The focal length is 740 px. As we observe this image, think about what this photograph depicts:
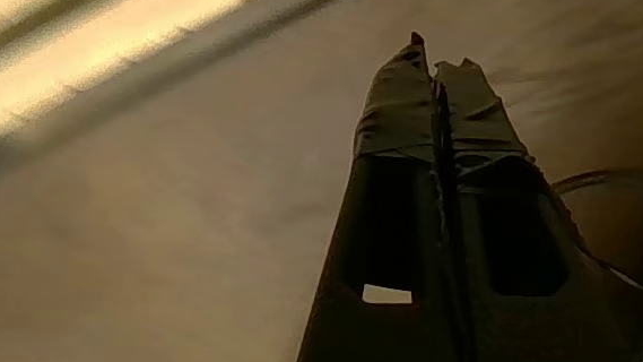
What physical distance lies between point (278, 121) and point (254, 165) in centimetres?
5.1

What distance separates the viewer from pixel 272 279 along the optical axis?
2.362 feet

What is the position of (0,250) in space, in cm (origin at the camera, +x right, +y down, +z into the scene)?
(-31.5, 6.7, 75.6)

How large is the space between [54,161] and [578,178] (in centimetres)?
47.9

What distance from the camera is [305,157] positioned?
2.192ft

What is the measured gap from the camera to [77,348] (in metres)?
0.78

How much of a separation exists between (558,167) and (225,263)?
321 millimetres

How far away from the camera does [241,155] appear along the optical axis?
26.70 inches

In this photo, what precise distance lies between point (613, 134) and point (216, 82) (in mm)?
347

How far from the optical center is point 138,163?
69.8cm

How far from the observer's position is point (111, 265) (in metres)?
0.74

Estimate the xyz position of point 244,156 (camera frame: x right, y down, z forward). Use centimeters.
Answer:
(-6.8, -2.4, 67.8)

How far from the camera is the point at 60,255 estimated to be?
0.75 meters

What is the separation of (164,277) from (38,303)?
13.8 cm

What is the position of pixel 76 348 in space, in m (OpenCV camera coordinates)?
(-0.247, 0.168, 0.783)

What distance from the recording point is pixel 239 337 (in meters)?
0.75

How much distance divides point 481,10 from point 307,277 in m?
0.30

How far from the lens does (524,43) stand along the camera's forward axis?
59.8 centimetres
